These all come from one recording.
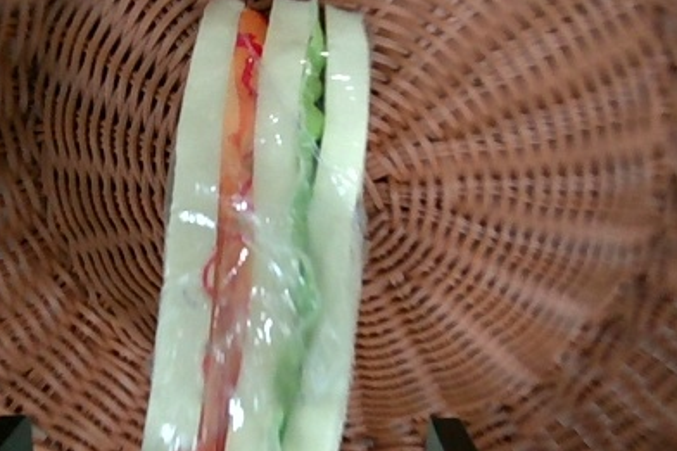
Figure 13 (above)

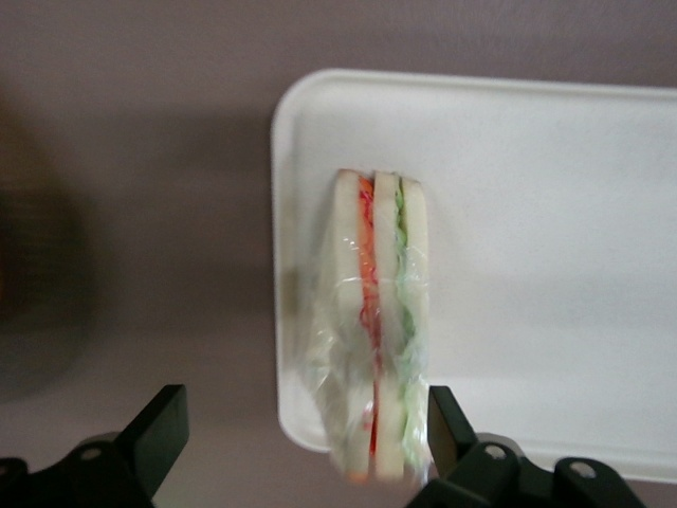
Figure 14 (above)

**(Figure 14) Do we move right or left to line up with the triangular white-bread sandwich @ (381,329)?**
right

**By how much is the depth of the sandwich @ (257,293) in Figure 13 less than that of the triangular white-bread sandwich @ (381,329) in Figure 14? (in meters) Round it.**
0.03 m

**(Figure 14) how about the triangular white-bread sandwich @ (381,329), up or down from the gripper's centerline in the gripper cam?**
up

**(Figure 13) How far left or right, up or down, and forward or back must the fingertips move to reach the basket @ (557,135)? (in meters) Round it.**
right: 0.10 m; up: 0.07 m; forward: 0.05 m

